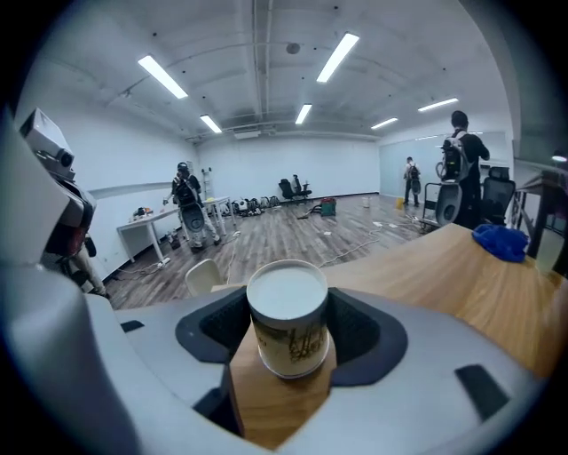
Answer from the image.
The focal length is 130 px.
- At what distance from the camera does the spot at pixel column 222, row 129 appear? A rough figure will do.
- 360 cm, roughly.
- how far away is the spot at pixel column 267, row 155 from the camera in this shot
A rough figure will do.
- Maybe 498 cm.
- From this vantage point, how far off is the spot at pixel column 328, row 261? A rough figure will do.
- The depth is 148 cm.
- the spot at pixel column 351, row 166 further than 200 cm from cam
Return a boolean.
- True
